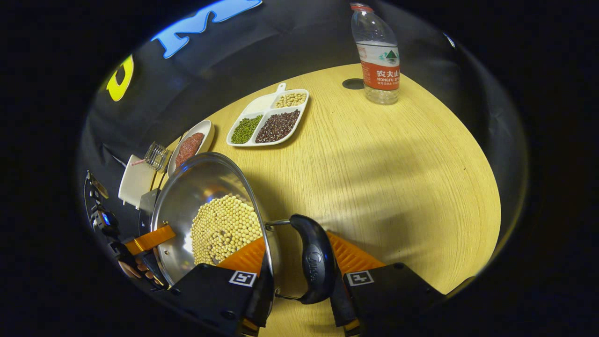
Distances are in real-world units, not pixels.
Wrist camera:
[INFO] the spot at pixel <208, 159> / the spot at pixel <352, 138> distance: 19.7 centimetres
[INFO] white divided tray in frame: Yes
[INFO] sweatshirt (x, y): Not found
[INFO] dist the spot at pixel <242, 66> to the spot at pixel <378, 111>: 40.6 centimetres
